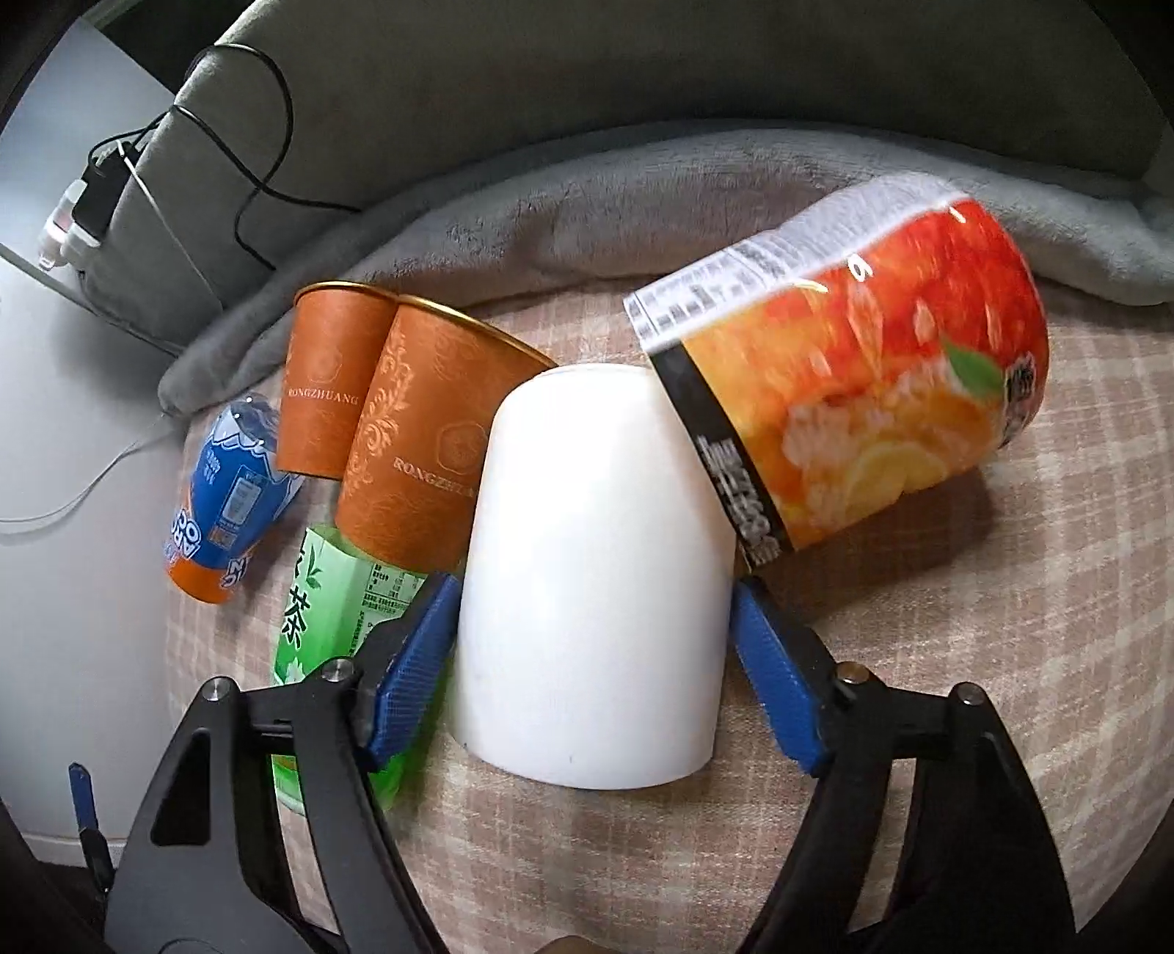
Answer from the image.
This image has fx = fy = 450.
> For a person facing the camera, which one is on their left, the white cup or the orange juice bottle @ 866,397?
the orange juice bottle
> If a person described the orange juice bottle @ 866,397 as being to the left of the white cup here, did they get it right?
no
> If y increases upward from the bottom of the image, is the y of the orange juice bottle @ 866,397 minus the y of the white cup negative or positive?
positive
